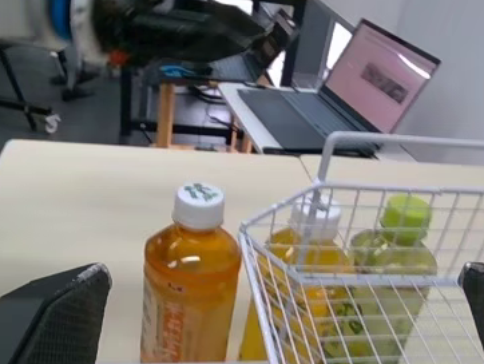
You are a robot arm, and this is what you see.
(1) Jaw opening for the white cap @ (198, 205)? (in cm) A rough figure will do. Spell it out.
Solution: three centimetres
